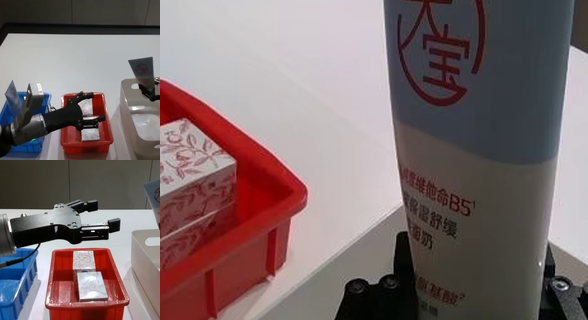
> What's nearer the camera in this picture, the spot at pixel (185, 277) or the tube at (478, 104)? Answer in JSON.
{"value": "tube at (478, 104)"}
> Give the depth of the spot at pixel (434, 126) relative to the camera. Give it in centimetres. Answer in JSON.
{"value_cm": 12.0}
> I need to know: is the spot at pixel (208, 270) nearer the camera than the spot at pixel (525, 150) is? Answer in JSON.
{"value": false}
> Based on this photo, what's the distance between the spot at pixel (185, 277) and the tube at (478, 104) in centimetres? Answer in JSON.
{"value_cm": 22.1}
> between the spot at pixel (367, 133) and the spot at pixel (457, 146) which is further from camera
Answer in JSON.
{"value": "spot at pixel (367, 133)"}
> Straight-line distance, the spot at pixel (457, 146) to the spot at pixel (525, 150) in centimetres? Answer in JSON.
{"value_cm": 1.6}
